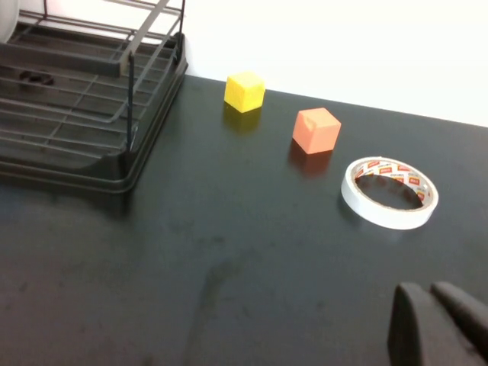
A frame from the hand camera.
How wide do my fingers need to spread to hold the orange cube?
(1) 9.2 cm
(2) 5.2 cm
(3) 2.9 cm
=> 2
